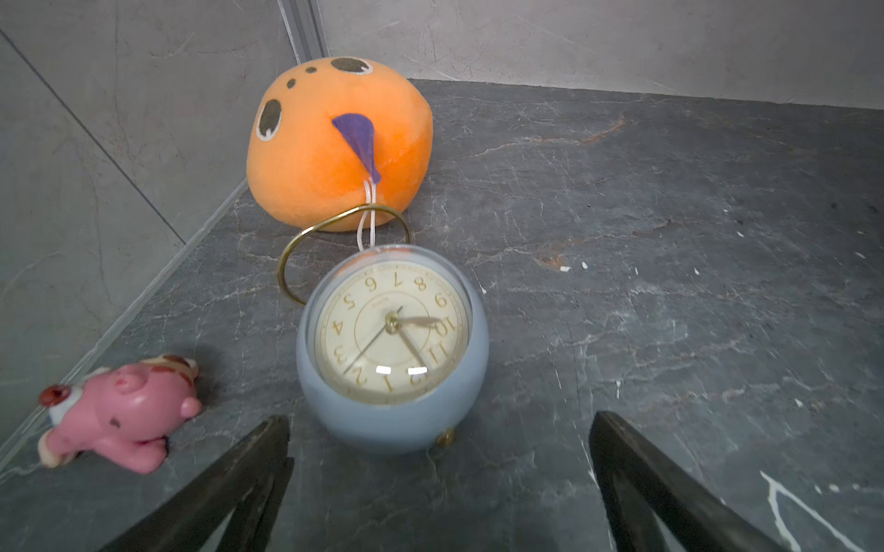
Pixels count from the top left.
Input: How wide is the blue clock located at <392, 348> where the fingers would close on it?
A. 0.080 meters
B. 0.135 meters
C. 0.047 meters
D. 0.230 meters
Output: A. 0.080 meters
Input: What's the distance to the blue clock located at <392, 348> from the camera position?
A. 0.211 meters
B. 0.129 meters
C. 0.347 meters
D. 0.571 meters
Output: B. 0.129 meters
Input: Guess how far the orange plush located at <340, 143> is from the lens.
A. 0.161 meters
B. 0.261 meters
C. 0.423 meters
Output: A. 0.161 meters
